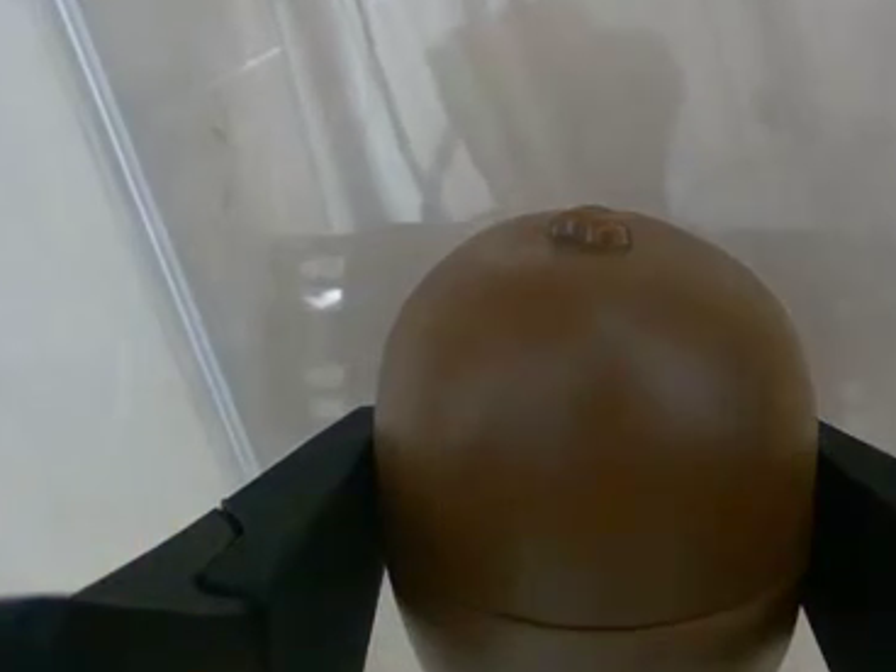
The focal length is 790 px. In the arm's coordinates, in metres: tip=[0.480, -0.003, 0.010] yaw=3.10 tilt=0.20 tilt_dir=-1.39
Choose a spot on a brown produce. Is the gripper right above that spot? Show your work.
Brown produce: pixel (597, 405)
Spot straight below the gripper: (598, 454)
Error right in the image ~ -0.002 m
Error up in the image ~ 0.014 m
Image right, in the arm's axes = (cos(yaw), sin(yaw)) = (cos(3.10), sin(3.10)) = (-0.999, 0.042)
Image up, in the arm's axes = (-sin(yaw), cos(yaw)) = (-0.042, -0.999)
Move = error right * image right + error up * image up = -0.002 * (-0.999, 0.042) + 0.014 * (-0.042, -0.999) = (0.001, -0.014) m
Goal = tip + move = (0.480, -0.003) + (0.001, -0.014) = (0.481, -0.017) m
Distance to move = sqrt(0.001**2 + (-0.014)**2) = 0.014 m
Lined up (within 0.02 m)? 0.014 < 0.02, so yes
